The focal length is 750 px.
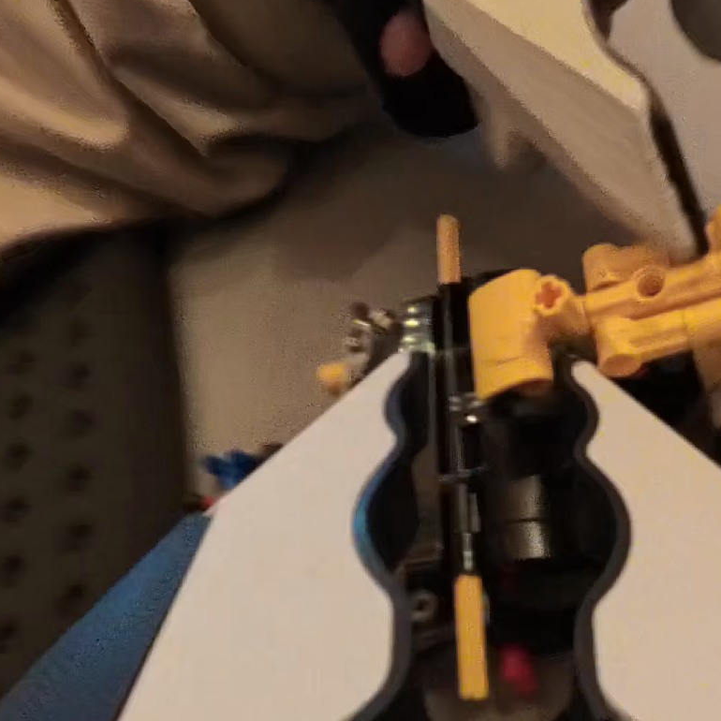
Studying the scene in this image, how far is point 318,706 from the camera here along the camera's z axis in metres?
0.070

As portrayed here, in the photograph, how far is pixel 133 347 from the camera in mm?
278

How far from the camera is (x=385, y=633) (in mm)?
76

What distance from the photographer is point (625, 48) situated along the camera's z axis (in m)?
0.271

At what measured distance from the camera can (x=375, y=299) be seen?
0.855ft

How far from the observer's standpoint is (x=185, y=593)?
3.40 inches

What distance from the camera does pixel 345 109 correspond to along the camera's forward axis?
0.998ft

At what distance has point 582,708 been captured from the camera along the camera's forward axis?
0.222 ft
